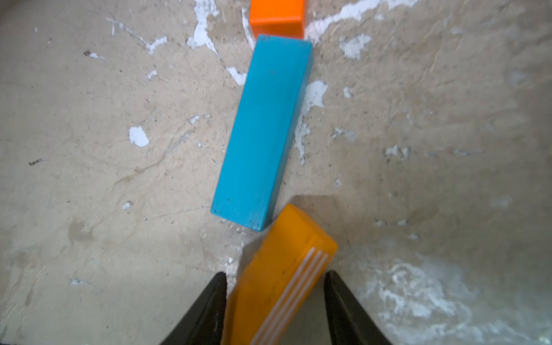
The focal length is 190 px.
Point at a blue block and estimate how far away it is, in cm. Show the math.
Position in the image: (250, 180)
Edge pixels: (238, 223), (288, 38)
Size in the image = √((288 − 238)² + (223 − 38)²) = 192 px
Actual size ≈ 8.9 cm
Depth = focal length × actual size / size in the image = 190 × 8.9 / 192 = 8.8 cm
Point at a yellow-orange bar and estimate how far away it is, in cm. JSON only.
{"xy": [250, 308], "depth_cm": 8.7}
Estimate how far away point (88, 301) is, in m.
0.128
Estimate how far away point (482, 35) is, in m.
0.093
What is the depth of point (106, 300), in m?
0.125
